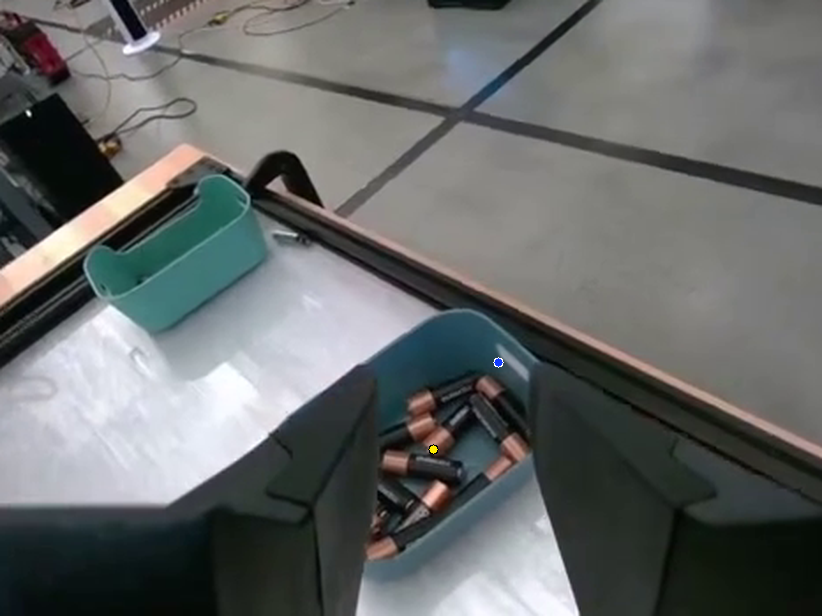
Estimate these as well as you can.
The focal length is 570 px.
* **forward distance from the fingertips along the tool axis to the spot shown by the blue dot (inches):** 9
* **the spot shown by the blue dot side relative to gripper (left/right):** right
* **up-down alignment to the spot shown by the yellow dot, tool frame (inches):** 6 down
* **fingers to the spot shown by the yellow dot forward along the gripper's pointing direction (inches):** 8
